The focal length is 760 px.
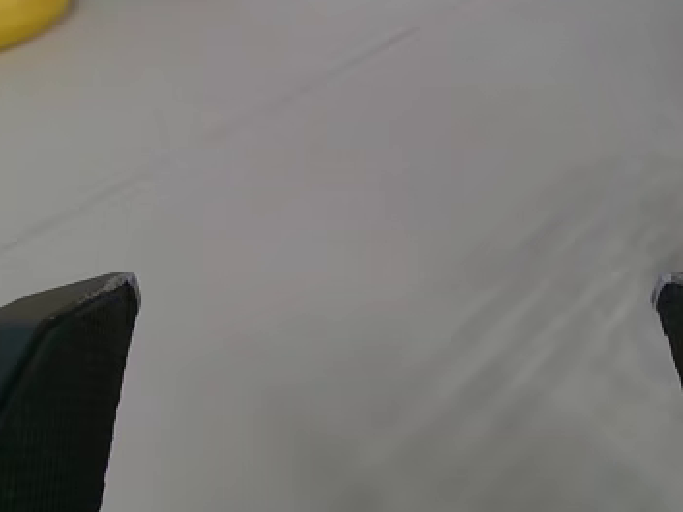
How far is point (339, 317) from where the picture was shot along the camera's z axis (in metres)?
0.26

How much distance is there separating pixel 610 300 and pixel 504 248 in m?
0.04

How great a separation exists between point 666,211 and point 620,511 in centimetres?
13.5

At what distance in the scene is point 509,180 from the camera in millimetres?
313

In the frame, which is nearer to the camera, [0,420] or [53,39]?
[0,420]

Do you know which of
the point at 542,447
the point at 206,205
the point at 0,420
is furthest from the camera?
the point at 206,205

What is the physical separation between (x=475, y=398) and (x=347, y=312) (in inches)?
2.04

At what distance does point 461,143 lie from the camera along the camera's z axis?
0.33 meters

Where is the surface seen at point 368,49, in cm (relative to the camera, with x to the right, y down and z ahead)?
(1.3, -10.2, 37.6)

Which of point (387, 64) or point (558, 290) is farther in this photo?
point (387, 64)

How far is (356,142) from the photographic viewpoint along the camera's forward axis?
32.5 centimetres

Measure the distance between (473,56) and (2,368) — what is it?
34.0cm

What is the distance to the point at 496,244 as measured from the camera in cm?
28.8

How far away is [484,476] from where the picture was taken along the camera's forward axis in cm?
22.3

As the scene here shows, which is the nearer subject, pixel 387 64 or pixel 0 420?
pixel 0 420

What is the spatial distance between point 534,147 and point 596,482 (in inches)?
6.04

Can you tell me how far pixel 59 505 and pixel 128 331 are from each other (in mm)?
27

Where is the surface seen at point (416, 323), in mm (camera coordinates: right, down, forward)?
(25, 23, 260)

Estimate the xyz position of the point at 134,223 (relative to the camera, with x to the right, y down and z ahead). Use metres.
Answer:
(-0.078, -0.012, 0.284)

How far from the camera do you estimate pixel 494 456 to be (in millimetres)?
227

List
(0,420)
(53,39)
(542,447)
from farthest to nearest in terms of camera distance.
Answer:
(53,39)
(542,447)
(0,420)

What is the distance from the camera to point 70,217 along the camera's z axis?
28.4 centimetres

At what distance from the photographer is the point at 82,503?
80mm
